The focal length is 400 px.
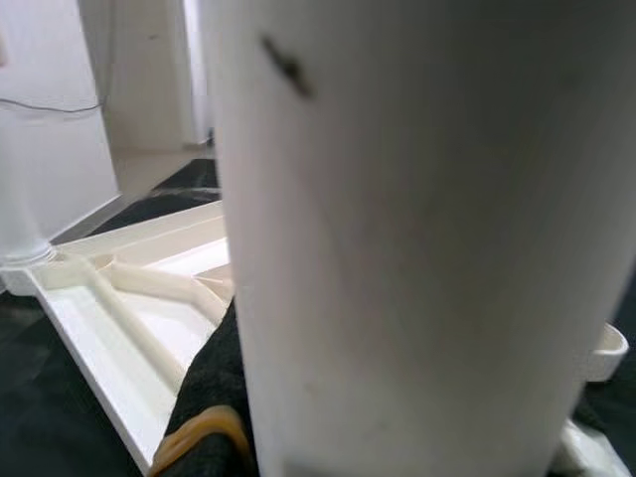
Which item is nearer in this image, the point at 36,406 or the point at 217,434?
the point at 217,434

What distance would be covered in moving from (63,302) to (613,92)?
1.170 ft

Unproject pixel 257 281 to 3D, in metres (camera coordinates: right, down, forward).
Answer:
(-0.009, 0.007, 0.058)

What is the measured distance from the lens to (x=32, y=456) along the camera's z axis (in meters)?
0.23

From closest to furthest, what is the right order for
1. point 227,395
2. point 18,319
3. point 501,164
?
1. point 501,164
2. point 227,395
3. point 18,319

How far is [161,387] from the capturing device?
0.795 feet

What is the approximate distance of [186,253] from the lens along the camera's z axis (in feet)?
1.27

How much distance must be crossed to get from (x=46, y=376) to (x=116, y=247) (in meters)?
0.12

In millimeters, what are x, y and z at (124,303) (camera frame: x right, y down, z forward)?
(-150, 52, 308)

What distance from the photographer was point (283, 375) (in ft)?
0.20

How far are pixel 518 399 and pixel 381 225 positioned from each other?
3.4 cm

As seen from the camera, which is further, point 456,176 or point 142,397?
point 142,397

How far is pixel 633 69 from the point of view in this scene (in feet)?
0.14

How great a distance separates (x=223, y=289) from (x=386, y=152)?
0.990 feet

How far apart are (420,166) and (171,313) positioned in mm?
299

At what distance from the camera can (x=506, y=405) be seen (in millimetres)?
58

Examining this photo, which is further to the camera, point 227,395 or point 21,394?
point 21,394

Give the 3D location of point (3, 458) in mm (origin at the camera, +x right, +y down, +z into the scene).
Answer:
(-178, 125, 227)

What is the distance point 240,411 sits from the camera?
0.07m

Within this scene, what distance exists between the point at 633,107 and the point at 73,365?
33.8cm

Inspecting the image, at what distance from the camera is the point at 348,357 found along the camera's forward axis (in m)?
0.06

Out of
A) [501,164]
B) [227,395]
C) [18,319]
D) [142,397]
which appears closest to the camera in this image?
[501,164]

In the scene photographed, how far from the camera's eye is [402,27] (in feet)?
0.13
